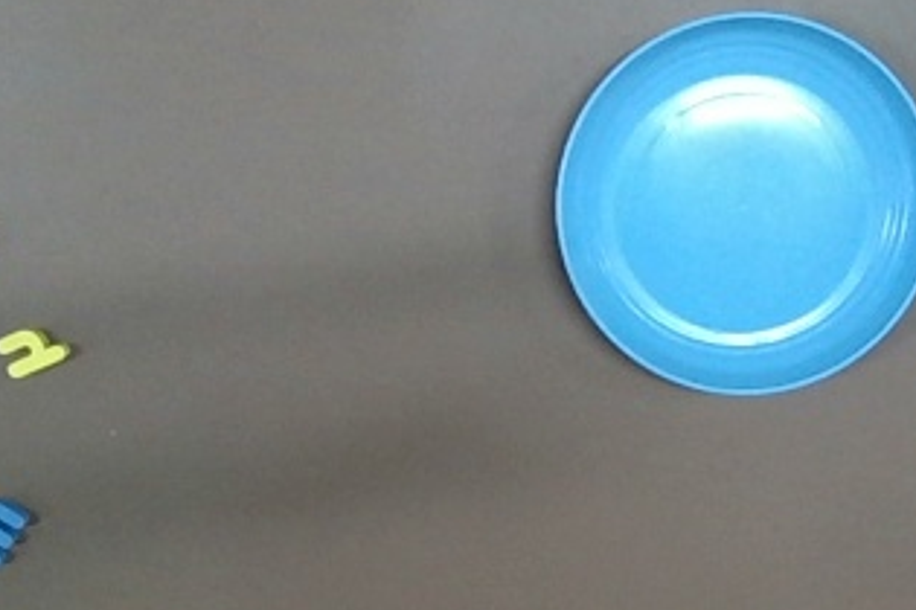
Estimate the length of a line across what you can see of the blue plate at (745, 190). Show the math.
True span ~ 19.6 cm
Opposite edges: (748, 13), (748, 393)
Span in the image = 393 - 13 = 380 px
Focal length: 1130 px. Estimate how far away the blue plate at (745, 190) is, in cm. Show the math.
Distance from the camera = focal length * true span / span in the image = 1130 * 19.6 / 380 = 58.3 cm
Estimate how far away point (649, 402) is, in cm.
61.7
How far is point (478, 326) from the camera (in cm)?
60.9
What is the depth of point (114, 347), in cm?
60.9
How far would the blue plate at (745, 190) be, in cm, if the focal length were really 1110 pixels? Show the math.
Distance from the camera = focal length * true span / span in the image = 1110 * 19.6 / 380 = 57.3 cm
